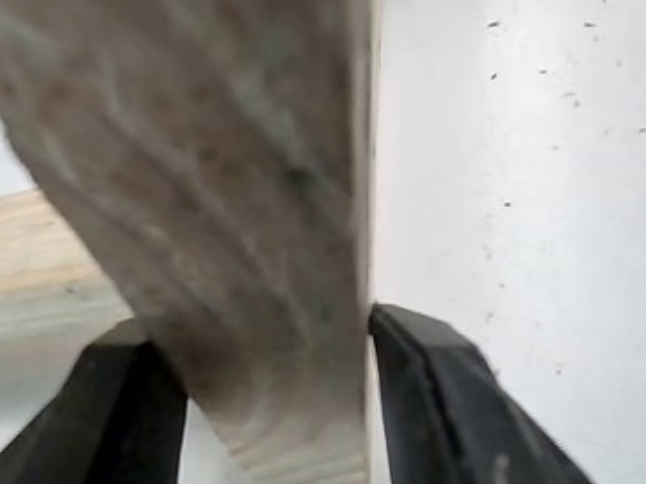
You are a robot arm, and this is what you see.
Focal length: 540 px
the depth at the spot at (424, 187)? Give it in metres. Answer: approx. 0.164 metres
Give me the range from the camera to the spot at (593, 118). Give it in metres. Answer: approx. 0.169 metres
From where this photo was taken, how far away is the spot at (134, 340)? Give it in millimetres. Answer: approx. 73 millimetres
